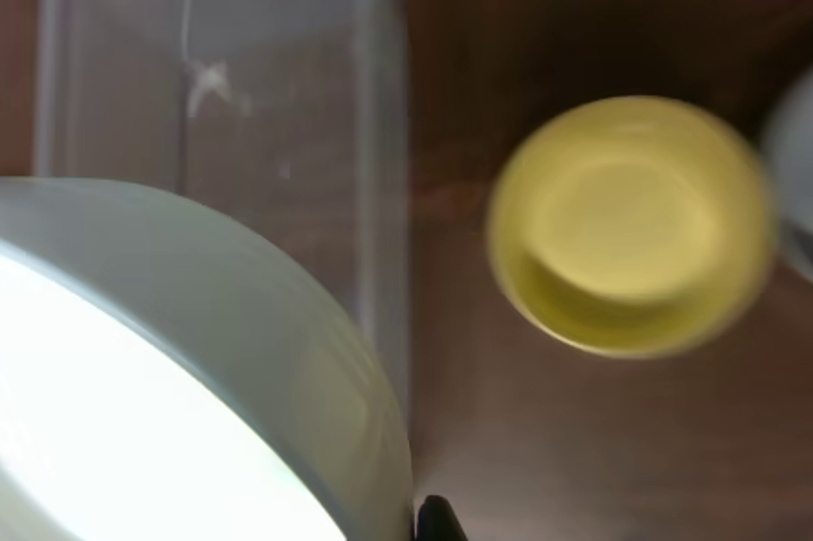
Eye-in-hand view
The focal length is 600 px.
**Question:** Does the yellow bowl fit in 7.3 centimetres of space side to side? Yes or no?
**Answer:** No

